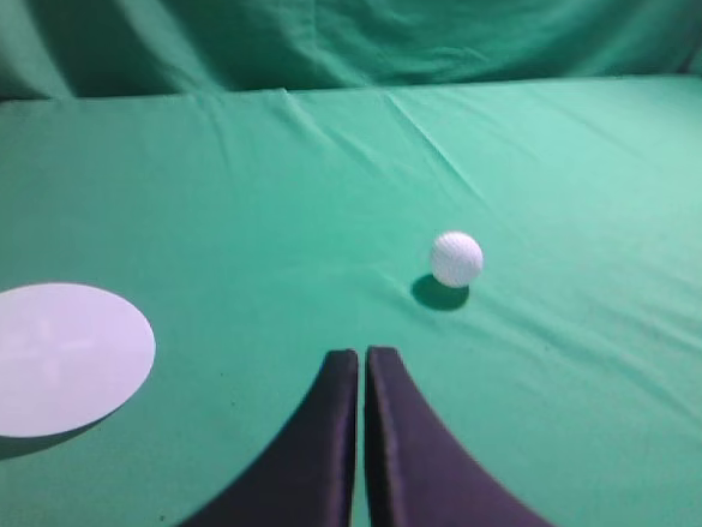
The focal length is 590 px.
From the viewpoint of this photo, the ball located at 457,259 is 41.7 centimeters away.
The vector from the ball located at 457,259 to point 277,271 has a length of 13.4 centimeters.
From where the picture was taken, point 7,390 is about 32.9 centimeters away.
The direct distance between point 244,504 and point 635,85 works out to 94.1 centimeters.
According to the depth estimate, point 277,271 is 44.4 centimeters from the camera.
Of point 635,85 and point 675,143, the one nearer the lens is point 675,143.
